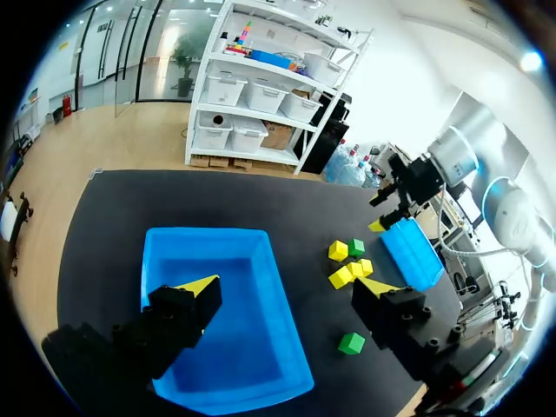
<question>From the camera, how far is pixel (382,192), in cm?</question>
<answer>roughly 40.2 cm</answer>
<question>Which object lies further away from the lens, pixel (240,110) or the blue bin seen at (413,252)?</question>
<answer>pixel (240,110)</answer>
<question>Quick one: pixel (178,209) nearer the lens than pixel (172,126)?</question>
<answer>yes</answer>
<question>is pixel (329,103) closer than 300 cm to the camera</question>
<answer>yes</answer>
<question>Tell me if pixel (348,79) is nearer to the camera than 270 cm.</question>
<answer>yes</answer>
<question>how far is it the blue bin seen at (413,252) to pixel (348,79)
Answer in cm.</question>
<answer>roughly 148.9 cm</answer>
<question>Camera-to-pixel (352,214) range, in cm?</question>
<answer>roughly 51.9 cm</answer>
